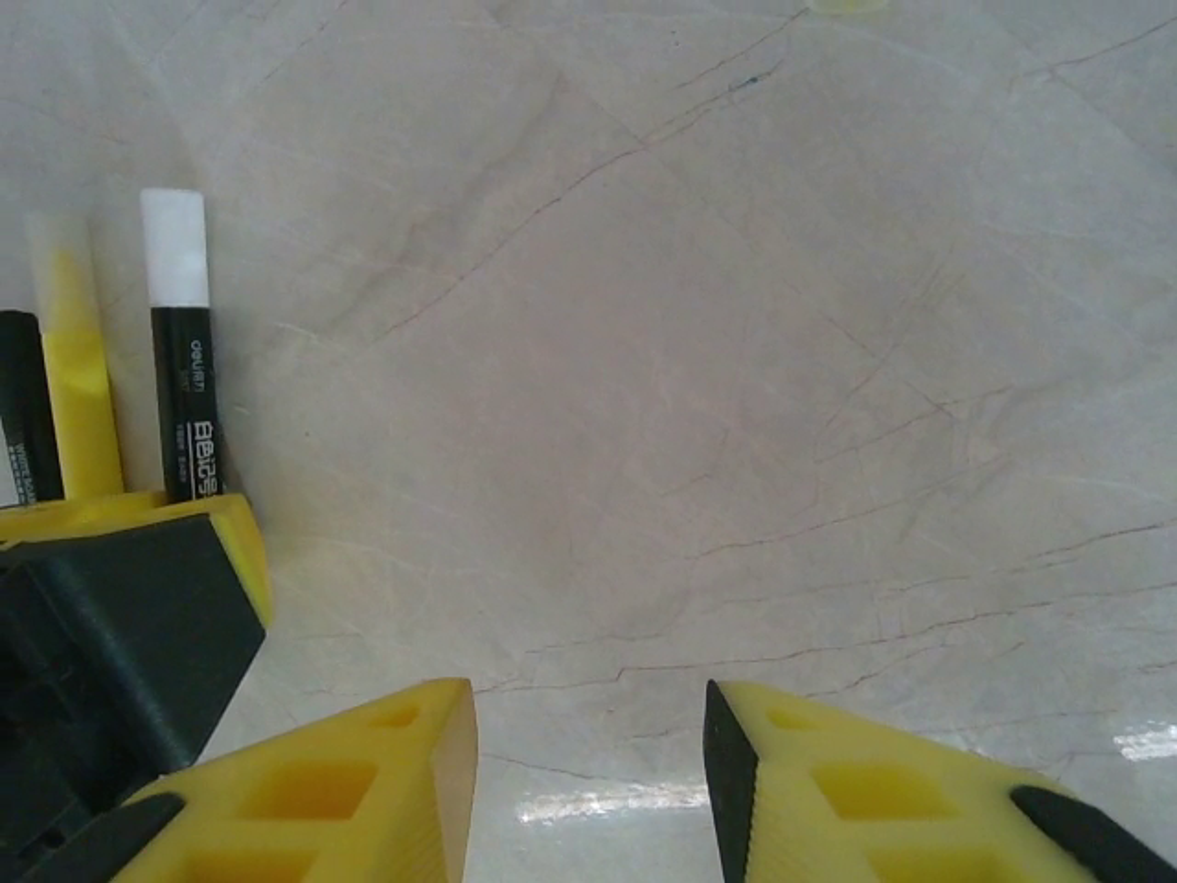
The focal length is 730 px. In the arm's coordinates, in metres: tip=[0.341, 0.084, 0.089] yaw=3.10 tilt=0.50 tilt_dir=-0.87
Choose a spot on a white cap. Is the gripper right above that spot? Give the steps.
White cap: at (173, 212)
Going straight down, the gripper lands at: (706, 564)
Offset right in the image ≈ -0.142 m
Offset up in the image ≈ 0.089 m
Image right, in the arm's axes = (cos(yaw), sin(yaw)) = (cos(3.10), sin(3.10)) = (-0.999, 0.042)
Image up, in the arm's axes = (-sin(yaw), cos(yaw)) = (-0.042, -0.999)
Move = offset right × image right + offset up × image up = -0.142 × (-0.999, 0.042) + 0.089 × (-0.042, -0.999) = (0.138, -0.095) m
Target = tip + move = (0.341, 0.084) + (0.138, -0.095) = (0.479, -0.011) m
Length of the move = √(0.138² + (-0.095)²) = 0.168 m
Lined up (within 0.02 m)? 0.168 ≥ 0.02, so no
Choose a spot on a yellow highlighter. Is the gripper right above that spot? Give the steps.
Yellow highlighter: at (59, 240)
Going straight down, the gripper lands at: (706, 564)
Offset right in the image ≈ -0.204 m
Offset up in the image ≈ 0.089 m
Image right, in the arm's axes = (cos(yaw), sin(yaw)) = (cos(3.10), sin(3.10)) = (-0.999, 0.042)
Image up, in the arm's axes = (-sin(yaw), cos(yaw)) = (-0.042, -0.999)
Move = offset right × image right + offset up × image up = -0.204 × (-0.999, 0.042) + 0.089 × (-0.042, -0.999) = (0.200, -0.097) m
Target = tip + move = (0.341, 0.084) + (0.200, -0.097) = (0.541, -0.013) m
Length of the move = √(0.200² + (-0.097)²) = 0.222 m
Lined up (within 0.02 m)? 0.222 ≥ 0.02, so no
